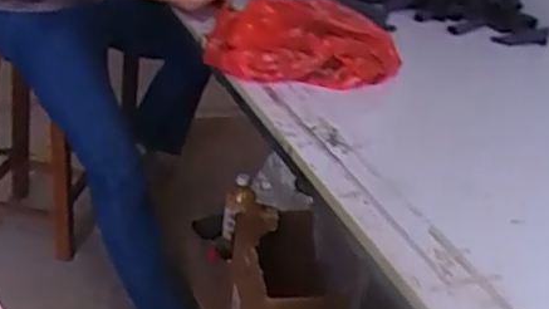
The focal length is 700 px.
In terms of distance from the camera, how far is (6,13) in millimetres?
1633

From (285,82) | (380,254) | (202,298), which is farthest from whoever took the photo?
(202,298)

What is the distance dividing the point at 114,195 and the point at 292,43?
669 mm

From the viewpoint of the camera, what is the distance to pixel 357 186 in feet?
3.201

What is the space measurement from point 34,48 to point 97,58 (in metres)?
0.140

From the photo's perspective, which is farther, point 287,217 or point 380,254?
point 287,217

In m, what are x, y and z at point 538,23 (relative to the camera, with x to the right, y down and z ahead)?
(0.717, -0.357, 1.860)

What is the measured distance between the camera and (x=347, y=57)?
1.381 metres

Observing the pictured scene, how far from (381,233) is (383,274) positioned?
55 millimetres

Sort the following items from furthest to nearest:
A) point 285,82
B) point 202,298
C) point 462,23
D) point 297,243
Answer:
point 462,23, point 202,298, point 297,243, point 285,82

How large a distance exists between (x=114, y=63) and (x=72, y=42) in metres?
0.572

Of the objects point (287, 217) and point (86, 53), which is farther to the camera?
point (86, 53)

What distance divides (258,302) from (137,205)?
0.562 m

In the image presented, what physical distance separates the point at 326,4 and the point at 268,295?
1.999 feet

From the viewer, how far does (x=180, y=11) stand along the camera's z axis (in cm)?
156.7

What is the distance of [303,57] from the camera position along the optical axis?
1266mm

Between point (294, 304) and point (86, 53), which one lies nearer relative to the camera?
point (294, 304)

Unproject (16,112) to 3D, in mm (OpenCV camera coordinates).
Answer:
(-651, -107, 1817)

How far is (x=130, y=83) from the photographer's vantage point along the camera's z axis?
88.97 inches

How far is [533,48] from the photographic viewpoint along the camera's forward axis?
1858 mm

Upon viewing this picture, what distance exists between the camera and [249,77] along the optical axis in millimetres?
1283

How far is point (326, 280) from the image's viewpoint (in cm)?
132.4

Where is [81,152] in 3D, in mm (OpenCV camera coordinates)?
(-480, -5, 1774)
